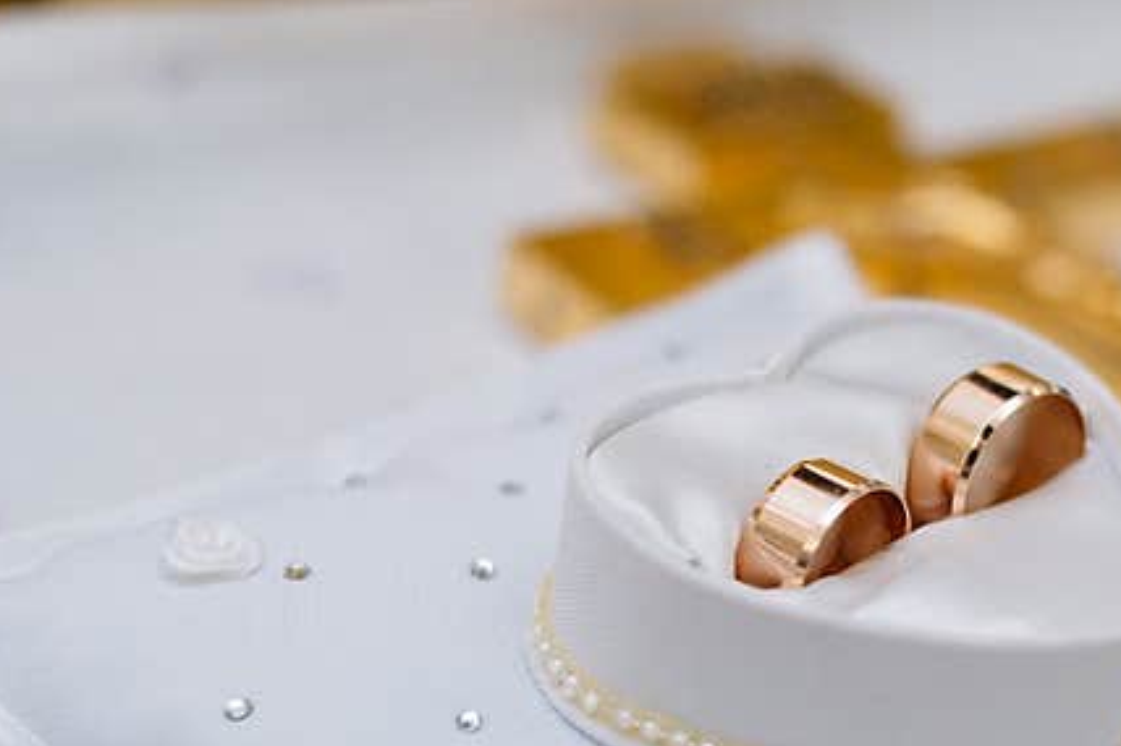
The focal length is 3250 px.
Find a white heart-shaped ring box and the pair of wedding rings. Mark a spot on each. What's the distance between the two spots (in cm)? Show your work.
White heart-shaped ring box: pixel (878, 637), depth ≈ 33.5 cm
Pair of wedding rings: pixel (938, 482), depth ≈ 35.9 cm
Offset in the image plane ≈ 1.8 cm
Depth offset = 35.9 − 33.5 = 2.4 cm
Total distance = √(offset in the image plane² + depth offset²) = √(1.8² + 2.4²) = 3.0 cm
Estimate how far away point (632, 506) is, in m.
0.35
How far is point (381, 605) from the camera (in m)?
0.36
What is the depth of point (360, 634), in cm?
35.8
